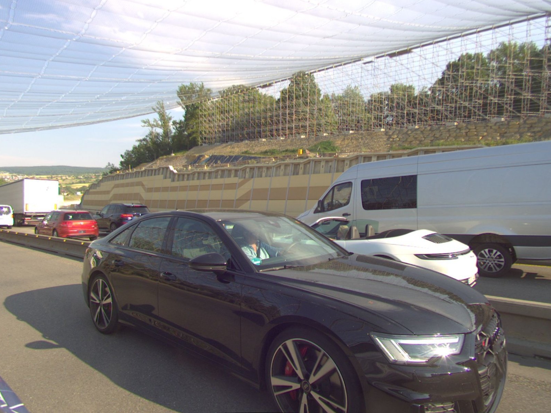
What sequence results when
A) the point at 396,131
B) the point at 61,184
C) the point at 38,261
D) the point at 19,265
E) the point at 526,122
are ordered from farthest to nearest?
the point at 396,131
the point at 526,122
the point at 61,184
the point at 38,261
the point at 19,265

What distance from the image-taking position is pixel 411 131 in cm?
7291

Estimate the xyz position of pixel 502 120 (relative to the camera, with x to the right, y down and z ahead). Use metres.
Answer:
(40.06, -14.71, 62.39)

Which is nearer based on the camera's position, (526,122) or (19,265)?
(19,265)

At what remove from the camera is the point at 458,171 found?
766 cm

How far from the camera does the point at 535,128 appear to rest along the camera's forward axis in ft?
191

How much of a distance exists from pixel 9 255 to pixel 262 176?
64.2 meters

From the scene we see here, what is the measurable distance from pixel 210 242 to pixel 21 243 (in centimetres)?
1371

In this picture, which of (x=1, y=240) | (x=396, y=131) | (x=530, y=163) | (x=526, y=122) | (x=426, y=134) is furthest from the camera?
(x=396, y=131)

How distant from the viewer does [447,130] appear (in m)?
67.9

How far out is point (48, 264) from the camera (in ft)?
29.7

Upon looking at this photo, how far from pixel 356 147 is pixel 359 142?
205 cm

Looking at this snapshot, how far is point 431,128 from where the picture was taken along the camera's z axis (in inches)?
2760

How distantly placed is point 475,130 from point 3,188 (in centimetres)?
7187

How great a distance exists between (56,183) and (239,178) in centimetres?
5005

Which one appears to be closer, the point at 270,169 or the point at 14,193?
the point at 14,193

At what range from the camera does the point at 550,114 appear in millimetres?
59860

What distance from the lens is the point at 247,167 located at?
76719 mm

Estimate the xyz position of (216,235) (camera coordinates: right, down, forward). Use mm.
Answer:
(-875, 417, 5034)

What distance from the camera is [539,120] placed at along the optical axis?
193 ft

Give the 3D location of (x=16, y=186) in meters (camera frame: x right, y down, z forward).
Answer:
(-23.09, -1.77, 29.75)

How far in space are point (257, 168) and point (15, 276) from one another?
6890cm

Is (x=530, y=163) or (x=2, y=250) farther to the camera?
(x=2, y=250)
